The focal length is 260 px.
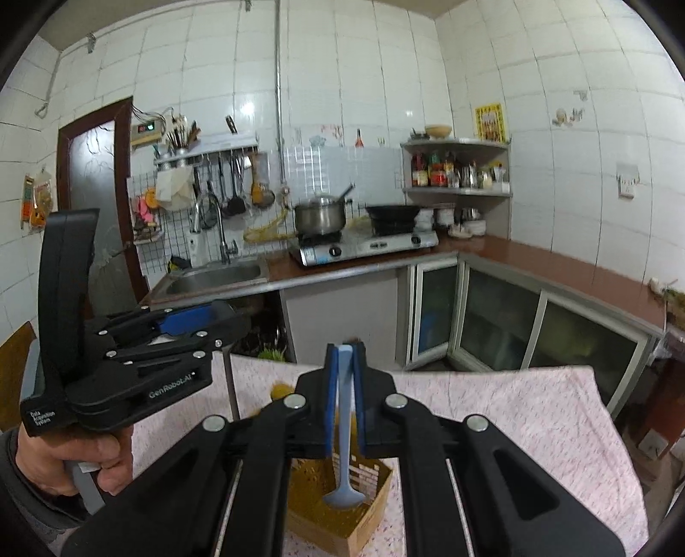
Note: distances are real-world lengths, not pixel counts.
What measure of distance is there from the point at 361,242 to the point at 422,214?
62.9 centimetres

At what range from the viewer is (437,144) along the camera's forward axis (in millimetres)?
1499

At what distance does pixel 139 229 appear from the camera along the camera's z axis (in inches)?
41.25

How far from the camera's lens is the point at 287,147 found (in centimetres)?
138.1

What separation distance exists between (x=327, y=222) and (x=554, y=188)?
4.418 ft

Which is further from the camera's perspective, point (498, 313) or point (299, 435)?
point (498, 313)

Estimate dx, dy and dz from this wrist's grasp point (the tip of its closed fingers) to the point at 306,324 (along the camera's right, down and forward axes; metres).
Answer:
(-0.163, 0.154, 1.010)

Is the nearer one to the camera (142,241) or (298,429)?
(298,429)

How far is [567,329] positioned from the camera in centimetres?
75.1

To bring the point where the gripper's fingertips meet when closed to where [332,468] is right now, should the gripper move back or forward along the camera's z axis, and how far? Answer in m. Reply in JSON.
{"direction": "forward", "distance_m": 0.095}

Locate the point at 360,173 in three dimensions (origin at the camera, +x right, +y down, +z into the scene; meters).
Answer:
(0.109, -0.692, 1.597)

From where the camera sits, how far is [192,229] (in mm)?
1054

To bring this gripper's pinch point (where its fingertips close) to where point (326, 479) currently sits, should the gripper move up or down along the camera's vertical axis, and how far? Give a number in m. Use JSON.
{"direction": "down", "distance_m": 0.179}

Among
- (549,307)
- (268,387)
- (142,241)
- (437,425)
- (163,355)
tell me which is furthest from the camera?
(142,241)

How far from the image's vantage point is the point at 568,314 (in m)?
0.739

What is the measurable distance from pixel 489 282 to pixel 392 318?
0.539 m

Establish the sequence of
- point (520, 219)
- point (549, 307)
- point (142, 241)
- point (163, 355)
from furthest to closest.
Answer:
point (520, 219) > point (142, 241) > point (549, 307) > point (163, 355)

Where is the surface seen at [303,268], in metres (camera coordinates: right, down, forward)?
(-0.170, -0.056, 1.129)

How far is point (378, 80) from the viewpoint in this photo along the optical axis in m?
1.427

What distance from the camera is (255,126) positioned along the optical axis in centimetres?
127.6

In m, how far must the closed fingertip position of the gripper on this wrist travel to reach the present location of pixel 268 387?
0.386

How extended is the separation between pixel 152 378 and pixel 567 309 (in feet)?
3.796

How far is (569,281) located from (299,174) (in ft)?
4.904

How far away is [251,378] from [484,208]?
1834mm

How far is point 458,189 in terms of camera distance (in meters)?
1.446

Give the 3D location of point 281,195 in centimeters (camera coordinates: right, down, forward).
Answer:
(-35.7, -49.6, 144.1)
